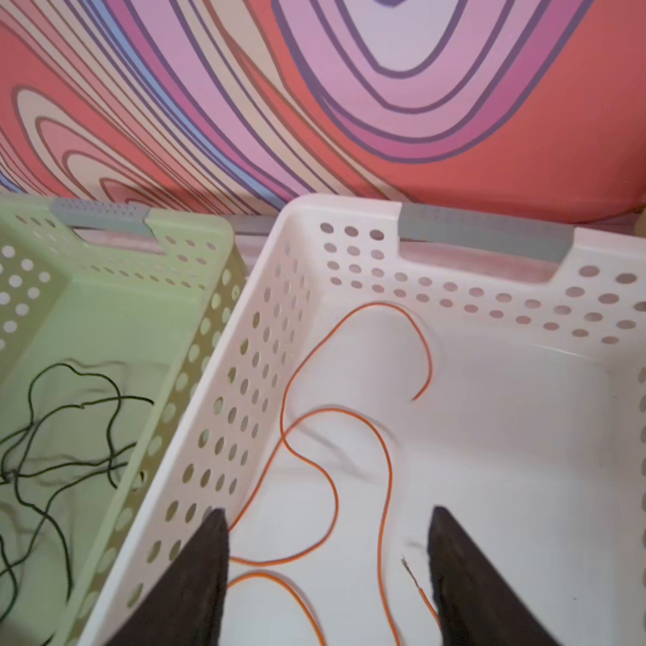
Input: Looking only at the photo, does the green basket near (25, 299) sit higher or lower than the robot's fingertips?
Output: higher
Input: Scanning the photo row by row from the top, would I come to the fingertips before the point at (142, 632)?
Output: yes
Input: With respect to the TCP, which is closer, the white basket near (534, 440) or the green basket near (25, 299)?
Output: white basket
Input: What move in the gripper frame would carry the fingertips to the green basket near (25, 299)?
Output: 23.4 cm left; 2.8 cm down; 20.7 cm forward
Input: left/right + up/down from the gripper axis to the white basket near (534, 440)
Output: 12.1 cm right; 5.9 cm down
